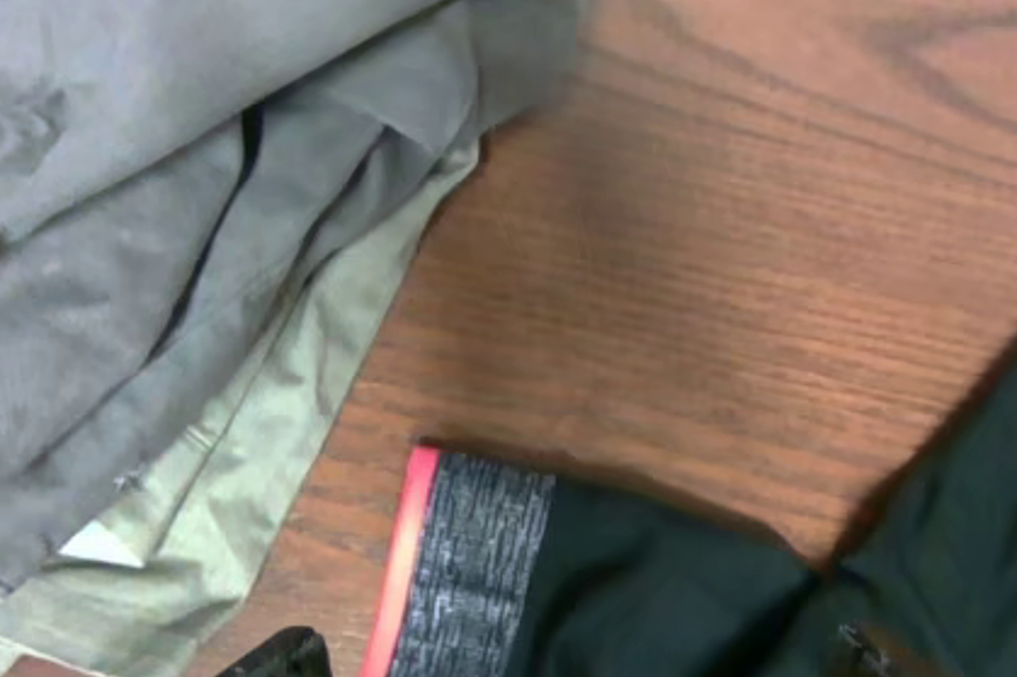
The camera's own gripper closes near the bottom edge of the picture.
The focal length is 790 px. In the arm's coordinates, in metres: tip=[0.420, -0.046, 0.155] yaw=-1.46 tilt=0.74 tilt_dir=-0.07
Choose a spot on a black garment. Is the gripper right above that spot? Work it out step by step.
Black garment: pixel (615, 624)
Going straight down, the gripper lands at: (496, 629)
Error right in the image ≈ 0.038 m
Error up in the image ≈ 0.001 m
Image right, in the arm's axes = (cos(yaw), sin(yaw)) = (cos(-1.46), sin(-1.46)) = (0.111, -0.994)
Image up, in the arm's axes = (-sin(yaw), cos(yaw)) = (0.994, 0.111)
Move = error right · image right + error up · image up = 0.038 · (0.111, -0.994) + 0.001 · (0.994, 0.111) = (0.005, -0.038) m
New position = tip + move = (0.420, -0.046) + (0.005, -0.038) = (0.425, -0.084) m
Distance to move = √(0.005² + (-0.038)²) = 0.038 m
Lined up (within 0.02 m)? 0.038 ≥ 0.02, so no
